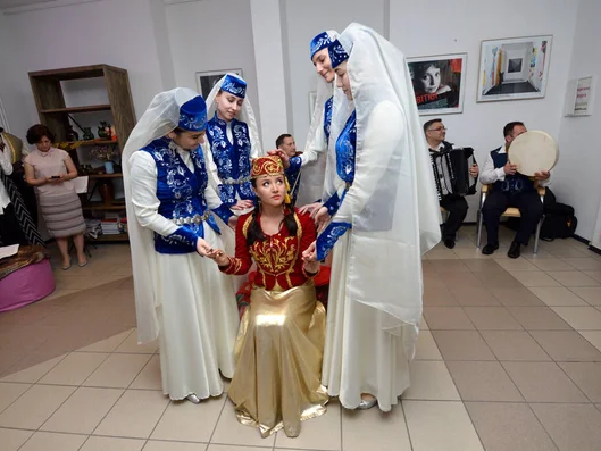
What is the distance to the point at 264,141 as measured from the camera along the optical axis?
412 cm

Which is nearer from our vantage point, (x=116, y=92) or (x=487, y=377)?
(x=487, y=377)

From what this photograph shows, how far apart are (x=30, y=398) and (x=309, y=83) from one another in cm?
408

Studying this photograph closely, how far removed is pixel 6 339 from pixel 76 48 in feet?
11.7

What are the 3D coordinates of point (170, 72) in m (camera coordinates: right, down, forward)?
(-1.69, -2.00, 4.62)

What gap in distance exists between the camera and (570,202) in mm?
4157

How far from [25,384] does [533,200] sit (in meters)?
4.51

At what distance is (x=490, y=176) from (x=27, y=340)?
442cm

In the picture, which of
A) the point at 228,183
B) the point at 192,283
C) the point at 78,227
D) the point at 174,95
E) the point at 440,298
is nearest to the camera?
the point at 174,95

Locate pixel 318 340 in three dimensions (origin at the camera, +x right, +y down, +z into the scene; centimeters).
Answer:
(9, 59, 184)

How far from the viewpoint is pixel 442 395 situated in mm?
1880

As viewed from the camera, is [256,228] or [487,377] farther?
[487,377]

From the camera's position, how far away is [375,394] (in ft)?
5.66

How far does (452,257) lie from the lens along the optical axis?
377 cm

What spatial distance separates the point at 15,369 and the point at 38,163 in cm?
232

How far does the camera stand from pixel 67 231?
12.6ft

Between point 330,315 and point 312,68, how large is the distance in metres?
3.60

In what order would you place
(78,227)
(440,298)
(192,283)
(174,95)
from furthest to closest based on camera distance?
(78,227) > (440,298) > (192,283) > (174,95)

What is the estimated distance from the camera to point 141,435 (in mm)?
1723

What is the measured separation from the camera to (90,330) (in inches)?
107

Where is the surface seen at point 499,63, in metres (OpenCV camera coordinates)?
(2.28, -1.86, 4.10)

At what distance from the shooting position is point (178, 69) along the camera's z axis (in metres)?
4.70
